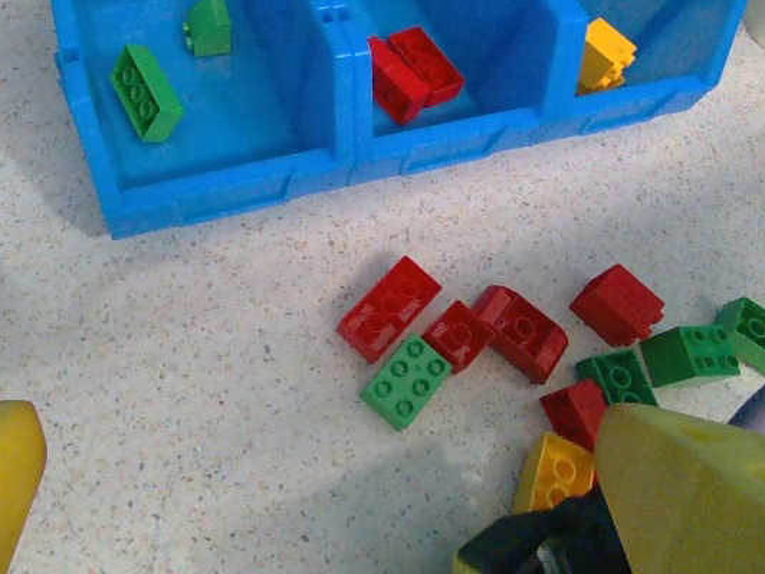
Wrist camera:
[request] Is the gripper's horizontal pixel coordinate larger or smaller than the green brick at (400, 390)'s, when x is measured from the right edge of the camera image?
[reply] Larger.
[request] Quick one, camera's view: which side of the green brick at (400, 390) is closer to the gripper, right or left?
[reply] Left.
